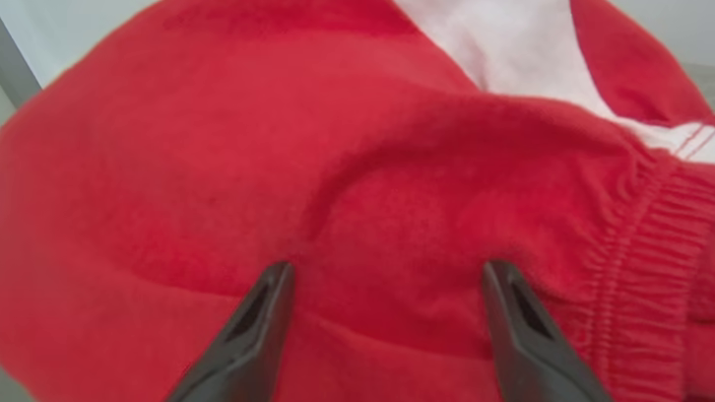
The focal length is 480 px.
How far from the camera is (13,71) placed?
0.625 meters

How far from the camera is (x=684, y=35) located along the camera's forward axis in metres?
0.370

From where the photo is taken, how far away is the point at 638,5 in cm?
37.1

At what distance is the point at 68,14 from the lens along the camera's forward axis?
0.568 m
